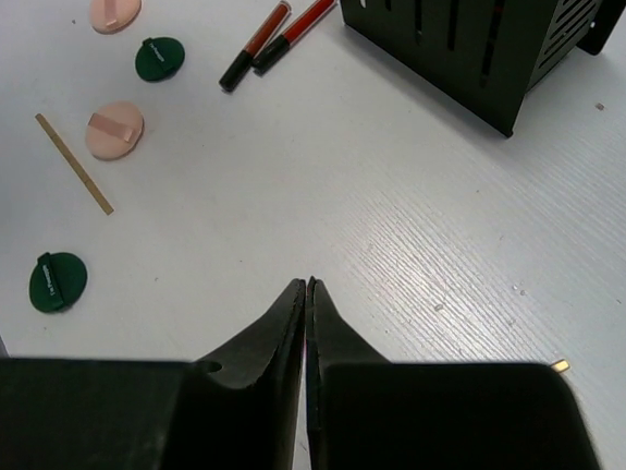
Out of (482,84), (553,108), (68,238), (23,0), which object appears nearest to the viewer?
(482,84)

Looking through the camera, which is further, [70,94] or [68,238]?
[70,94]

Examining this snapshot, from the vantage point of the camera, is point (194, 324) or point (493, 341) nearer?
point (493, 341)

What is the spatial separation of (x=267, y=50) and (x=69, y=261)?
254mm

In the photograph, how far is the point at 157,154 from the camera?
39.0 centimetres

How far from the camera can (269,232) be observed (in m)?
0.338

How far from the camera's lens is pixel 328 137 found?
35.7 cm

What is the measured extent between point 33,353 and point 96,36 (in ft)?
1.090

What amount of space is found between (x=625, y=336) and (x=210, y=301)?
11.16 inches

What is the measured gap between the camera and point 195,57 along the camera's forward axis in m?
0.423

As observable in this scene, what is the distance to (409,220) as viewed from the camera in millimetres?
316

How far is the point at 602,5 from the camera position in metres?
0.296

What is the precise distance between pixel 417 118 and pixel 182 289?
0.233m

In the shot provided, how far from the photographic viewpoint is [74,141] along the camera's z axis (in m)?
0.419

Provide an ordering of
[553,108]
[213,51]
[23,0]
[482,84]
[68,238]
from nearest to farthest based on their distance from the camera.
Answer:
[482,84], [553,108], [68,238], [213,51], [23,0]

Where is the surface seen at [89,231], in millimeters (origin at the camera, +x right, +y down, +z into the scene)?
(-196, -3, 377)

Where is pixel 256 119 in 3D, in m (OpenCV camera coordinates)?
(-0.050, -0.102, 0.380)

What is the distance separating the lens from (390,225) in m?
0.318

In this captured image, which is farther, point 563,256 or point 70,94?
point 70,94

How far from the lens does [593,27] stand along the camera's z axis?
316 mm

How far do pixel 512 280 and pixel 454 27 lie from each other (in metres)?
0.174

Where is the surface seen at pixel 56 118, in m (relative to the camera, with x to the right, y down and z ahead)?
(-0.259, -0.117, 0.435)
